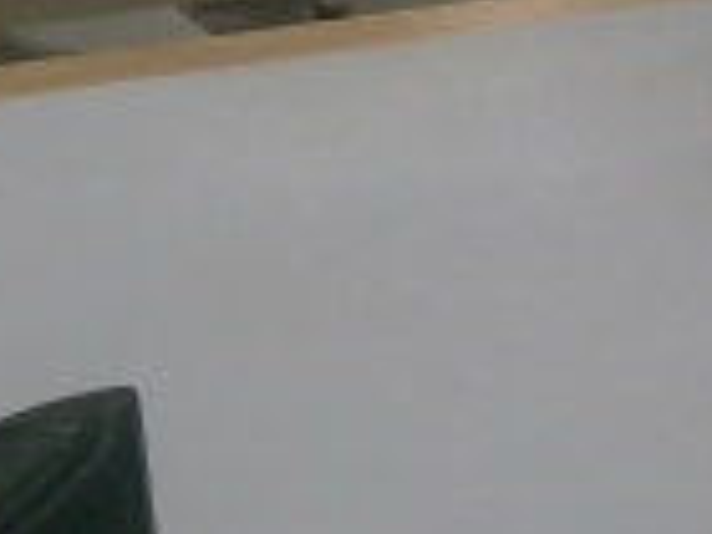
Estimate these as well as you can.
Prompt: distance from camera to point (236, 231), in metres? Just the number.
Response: 0.303

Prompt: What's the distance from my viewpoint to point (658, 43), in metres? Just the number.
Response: 0.409

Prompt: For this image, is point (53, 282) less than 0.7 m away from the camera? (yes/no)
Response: Yes

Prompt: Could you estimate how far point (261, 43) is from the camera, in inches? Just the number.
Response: 18.7

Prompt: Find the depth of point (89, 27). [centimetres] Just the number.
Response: 143.0

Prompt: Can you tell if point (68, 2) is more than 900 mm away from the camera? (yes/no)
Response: Yes

